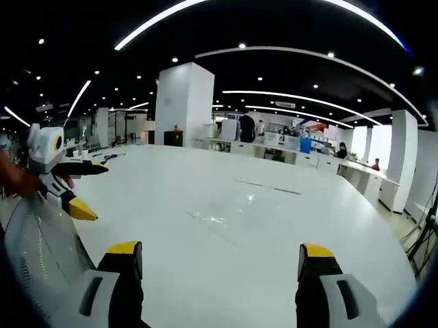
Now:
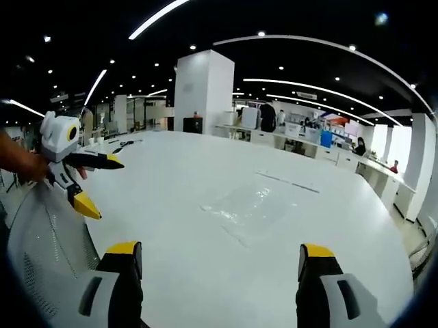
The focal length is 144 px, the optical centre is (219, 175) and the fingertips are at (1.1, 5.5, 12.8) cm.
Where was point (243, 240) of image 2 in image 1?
[234, 243]
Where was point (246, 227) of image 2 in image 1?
[236, 231]
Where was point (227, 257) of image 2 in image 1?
[221, 259]
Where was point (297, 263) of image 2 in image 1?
[296, 263]
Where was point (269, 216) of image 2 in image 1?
[257, 220]
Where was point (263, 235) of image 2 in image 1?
[254, 236]
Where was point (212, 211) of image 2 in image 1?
[201, 217]
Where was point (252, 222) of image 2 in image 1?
[241, 226]
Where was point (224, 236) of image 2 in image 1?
[216, 240]
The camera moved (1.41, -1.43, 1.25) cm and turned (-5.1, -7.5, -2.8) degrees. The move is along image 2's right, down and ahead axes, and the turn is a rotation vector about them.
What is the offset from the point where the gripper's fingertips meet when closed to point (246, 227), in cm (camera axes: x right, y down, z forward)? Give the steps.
Same point in image 1: (236, 231)
Lens distortion: small
With the camera's turn undone = (236, 231) rotated by (5.1, 7.5, 2.8) degrees = (252, 219)
Parallax in y = 219 − 227 = -8 px, too small to triangulate
Depth ≈ 29.3 cm
Right of the camera ≈ 5.7 cm
Down from the camera ≈ 11.2 cm
From the fingertips = (right, down, depth) − fingertips = (5.7, 11.2, 29.3) − (1.1, 5.5, 12.8) = (4.6, 5.7, 16.5) cm
Is that point where the fingertips would close? no
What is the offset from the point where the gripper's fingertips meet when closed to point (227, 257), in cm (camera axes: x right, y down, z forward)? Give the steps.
Same point in image 1: (221, 259)
Lens distortion: noticeable, but triangulation still works here
With the camera's turn undone = (221, 259) rotated by (5.1, 7.5, 2.8) degrees = (236, 244)
Parallax in y = 244 − 257 = -13 px
Pixels from centre = 244 − 175 = 69 px
Depth = (focal length × move down − pixels from centre × move ahead) / parallax = (144 × (-1.43) − 69 × 1.25) / (-13) = (-205.92 − 86.25) / (-13) = -292.17 / (-13) = 22.5 cm
Right of the camera ≈ 1.4 cm
Down from the camera ≈ 14.6 cm
From the fingertips = (right, down, depth) − fingertips = (1.4, 14.6, 22.5) − (1.1, 5.5, 12.8) = (0.3, 9.1, 9.7) cm
Is that point where the fingertips would close? no
